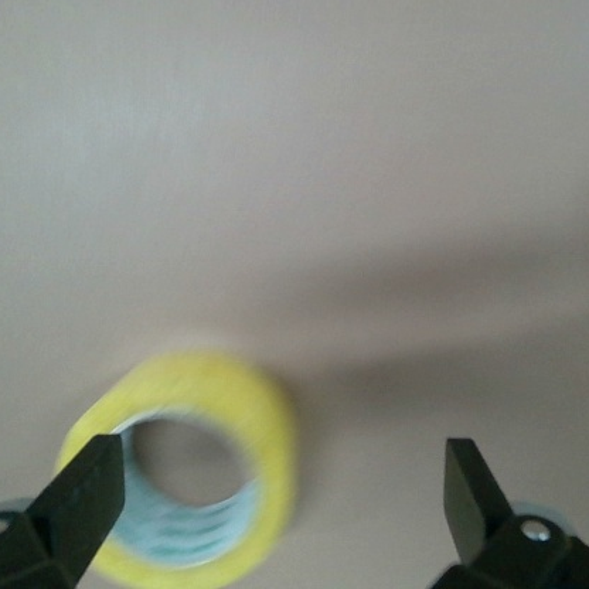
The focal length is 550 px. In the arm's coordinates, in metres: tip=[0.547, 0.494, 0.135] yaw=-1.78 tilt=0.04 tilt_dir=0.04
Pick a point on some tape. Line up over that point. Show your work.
Tape: pixel (239, 416)
Where the gripper would land: (307, 337)
Offset right in the picture: about -0.034 m
Offset up in the picture: about -0.034 m
Picture right, in the arm's axes = (cos(yaw), sin(yaw)) = (cos(-1.78), sin(-1.78)) = (-0.208, -0.978)
Picture up, in the arm's axes = (-sin(yaw), cos(yaw)) = (0.978, -0.208)
Move = offset right * picture right + offset up * picture up = -0.034 * (-0.208, -0.978) + (-0.034) * (0.978, -0.208) = (-0.026, 0.040) m
New position = tip + move = (0.547, 0.494) + (-0.026, 0.040) = (0.521, 0.534) m
Distance to move = sqrt((-0.026)^2 + 0.040^2) = 0.048 m
Lined up to begin with (within 0.02 m)? 0.048 >= 0.02, so no
